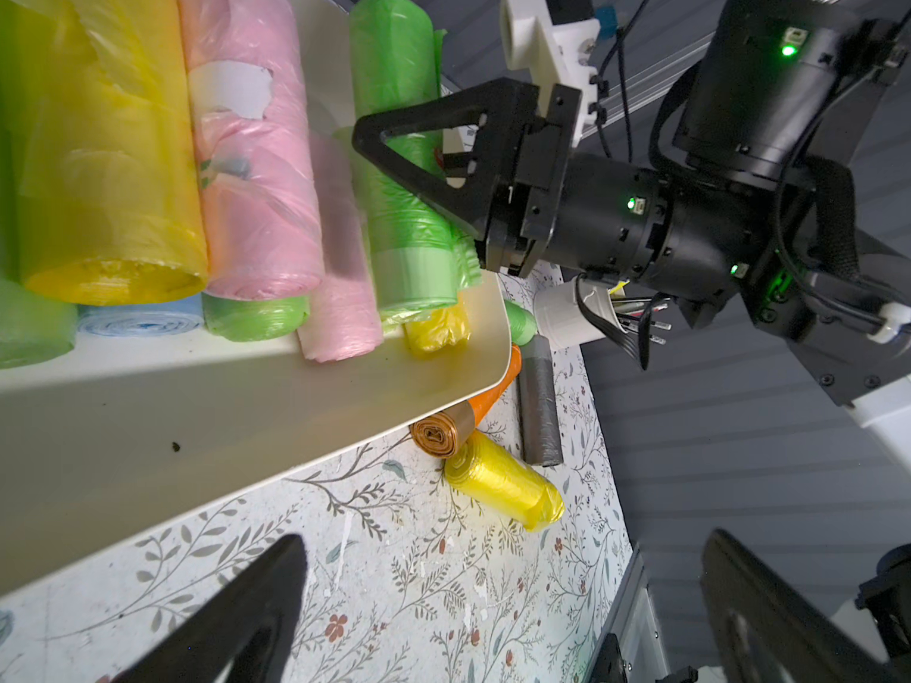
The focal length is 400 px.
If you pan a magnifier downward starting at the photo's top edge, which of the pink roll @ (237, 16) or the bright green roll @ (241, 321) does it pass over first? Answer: The pink roll
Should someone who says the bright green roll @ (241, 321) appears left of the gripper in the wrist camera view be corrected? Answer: No
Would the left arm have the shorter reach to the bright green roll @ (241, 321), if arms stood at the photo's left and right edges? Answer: Yes
